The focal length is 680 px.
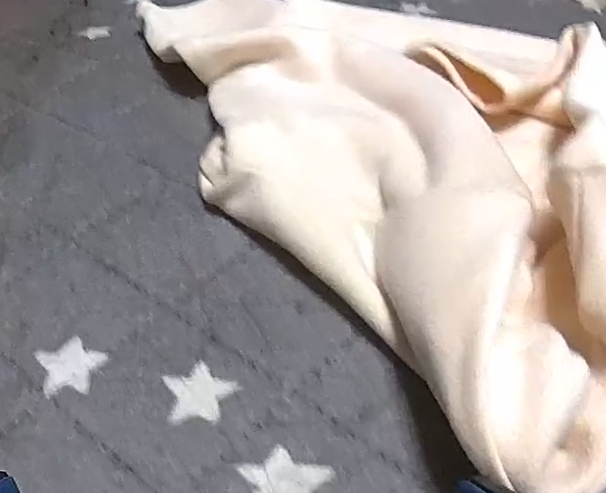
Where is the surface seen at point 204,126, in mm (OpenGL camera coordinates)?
(-44, 55, -301)

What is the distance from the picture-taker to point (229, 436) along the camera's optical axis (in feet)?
0.61

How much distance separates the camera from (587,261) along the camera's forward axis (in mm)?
178

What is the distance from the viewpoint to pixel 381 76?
28.7 cm

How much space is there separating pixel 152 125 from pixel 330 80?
8.4 cm

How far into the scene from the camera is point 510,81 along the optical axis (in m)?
0.28

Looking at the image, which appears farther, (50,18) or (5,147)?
(50,18)

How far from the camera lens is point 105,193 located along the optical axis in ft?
0.88

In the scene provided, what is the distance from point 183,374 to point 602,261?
129mm

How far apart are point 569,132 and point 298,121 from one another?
130 millimetres

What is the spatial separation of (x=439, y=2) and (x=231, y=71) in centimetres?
18.0

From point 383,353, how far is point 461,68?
150 millimetres

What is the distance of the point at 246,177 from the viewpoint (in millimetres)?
244

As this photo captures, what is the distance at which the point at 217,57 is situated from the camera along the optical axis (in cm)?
30.9

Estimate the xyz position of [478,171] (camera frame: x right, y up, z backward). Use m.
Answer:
(0.056, 0.024, -0.209)

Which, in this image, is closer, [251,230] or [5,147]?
[251,230]

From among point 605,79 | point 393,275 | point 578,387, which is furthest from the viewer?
point 605,79

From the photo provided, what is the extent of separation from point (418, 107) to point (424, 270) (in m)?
0.09

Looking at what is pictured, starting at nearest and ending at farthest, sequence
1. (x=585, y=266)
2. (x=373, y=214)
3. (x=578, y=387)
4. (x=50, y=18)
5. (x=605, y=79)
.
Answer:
(x=578, y=387) → (x=585, y=266) → (x=373, y=214) → (x=605, y=79) → (x=50, y=18)

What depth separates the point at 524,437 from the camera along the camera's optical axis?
0.15m

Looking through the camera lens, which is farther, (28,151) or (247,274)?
(28,151)

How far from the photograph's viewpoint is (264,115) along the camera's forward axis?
0.27 m

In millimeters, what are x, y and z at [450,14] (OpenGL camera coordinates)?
(94, 147, -403)
